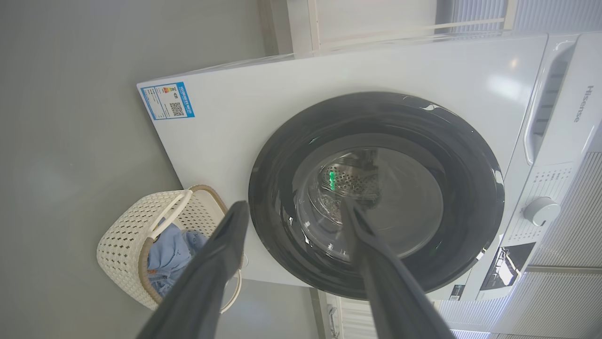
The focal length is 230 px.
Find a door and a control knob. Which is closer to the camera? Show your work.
Door: pixel (400, 212), depth ≈ 48.3 cm
Control knob: pixel (541, 210), depth ≈ 38.1 cm
Depths: 38.1 < 48.3
Closer: control knob
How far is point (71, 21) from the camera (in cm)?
34.6
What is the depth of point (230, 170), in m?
0.49
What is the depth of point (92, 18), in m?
0.38
